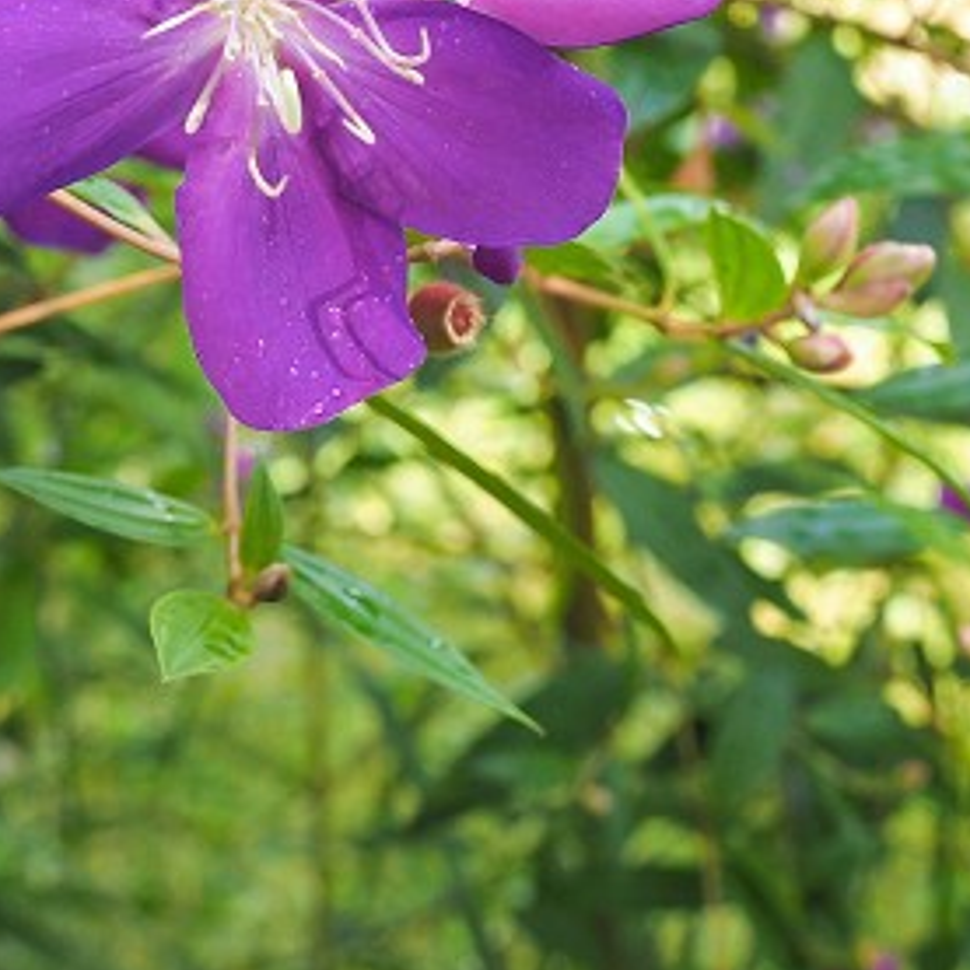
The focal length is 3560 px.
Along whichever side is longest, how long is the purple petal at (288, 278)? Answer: 26mm
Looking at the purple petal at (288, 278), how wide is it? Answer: 18mm
